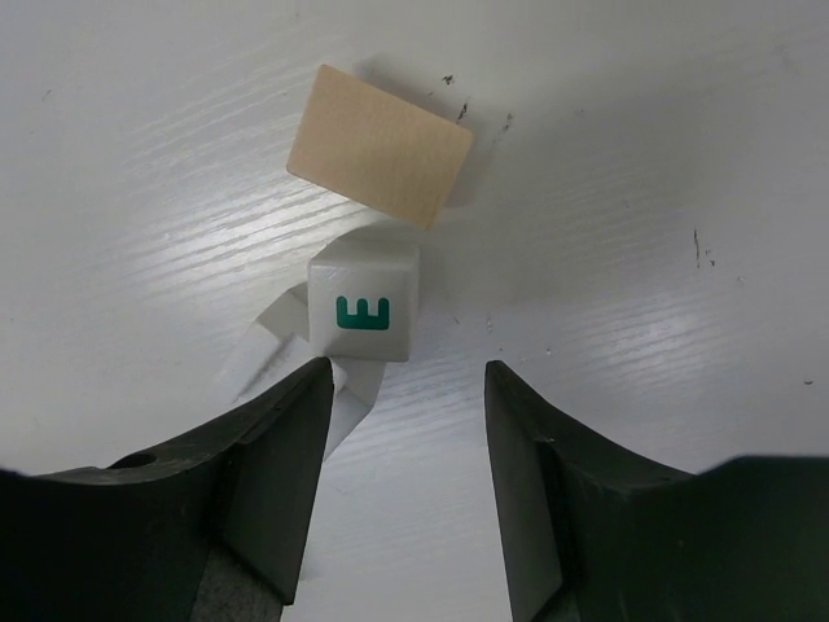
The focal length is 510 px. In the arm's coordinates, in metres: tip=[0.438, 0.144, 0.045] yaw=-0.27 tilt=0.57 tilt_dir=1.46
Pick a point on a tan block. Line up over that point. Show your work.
Tan block: at (367, 145)
Spot straight below the gripper: (418, 337)
Offset right in the image ≈ -0.010 m
Offset up in the image ≈ 0.064 m
Image right, in the arm's axes = (cos(yaw), sin(yaw)) = (cos(-0.27), sin(-0.27)) = (0.964, -0.267)
Image up, in the arm's axes = (-sin(yaw), cos(yaw)) = (0.267, 0.964)
Move = offset right * image right + offset up * image up = -0.010 * (0.964, -0.267) + 0.064 * (0.267, 0.964) = (0.007, 0.064) m
Goal = tip + move = (0.438, 0.144) + (0.007, 0.064) = (0.445, 0.208) m
Length of the move = sqrt(0.007^2 + 0.064^2) = 0.064 m
Lined up already (within 0.02 m)? 0.064 >= 0.02, so no
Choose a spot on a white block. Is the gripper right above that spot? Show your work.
White block: at (360, 281)
Spot straight below the gripper: (418, 337)
Offset right in the image ≈ -0.012 m
Offset up in the image ≈ 0.028 m
Image right, in the arm's axes = (cos(yaw), sin(yaw)) = (cos(-0.27), sin(-0.27)) = (0.964, -0.267)
Image up, in the arm's axes = (-sin(yaw), cos(yaw)) = (0.267, 0.964)
Move = offset right * image right + offset up * image up = -0.012 * (0.964, -0.267) + 0.028 * (0.267, 0.964) = (-0.004, 0.030) m
Goal = tip + move = (0.438, 0.144) + (-0.004, 0.030) = (0.434, 0.174) m
Length of the move = sqrt((-0.004)^2 + 0.030^2) = 0.030 m
Lined up (within 0.02 m)? 0.030 >= 0.02, so no
